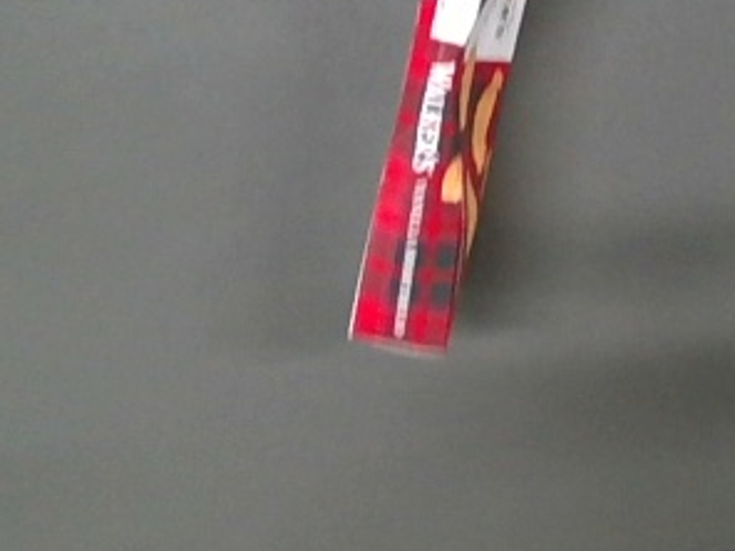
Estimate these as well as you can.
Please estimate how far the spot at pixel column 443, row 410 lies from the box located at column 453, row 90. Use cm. Close to 20.3 cm.
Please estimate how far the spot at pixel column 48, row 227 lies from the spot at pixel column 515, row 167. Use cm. Close to 24.2 cm.
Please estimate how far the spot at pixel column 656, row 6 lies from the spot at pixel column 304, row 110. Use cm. Close to 17.9 cm.
